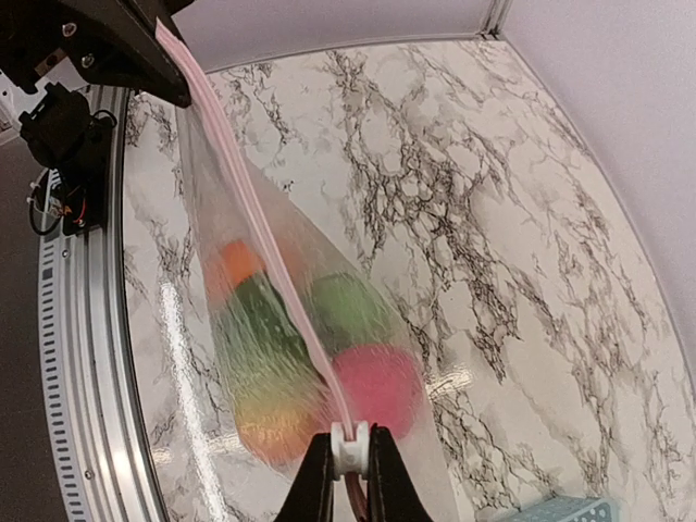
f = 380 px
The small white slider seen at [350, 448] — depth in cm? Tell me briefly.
Around 8.4 cm.
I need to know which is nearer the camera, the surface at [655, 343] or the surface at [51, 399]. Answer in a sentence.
The surface at [51, 399] is the nearer one.
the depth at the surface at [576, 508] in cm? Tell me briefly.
Looks like 25.2 cm.
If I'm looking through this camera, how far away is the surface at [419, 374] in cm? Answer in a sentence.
The camera is 37.0 cm from the surface at [419, 374].
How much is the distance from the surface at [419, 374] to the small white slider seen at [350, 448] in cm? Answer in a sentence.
I'd say 30.6 cm.
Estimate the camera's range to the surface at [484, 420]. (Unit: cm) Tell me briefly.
Depth: 35.3 cm.
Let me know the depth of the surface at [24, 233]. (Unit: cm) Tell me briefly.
40.8 cm, roughly.
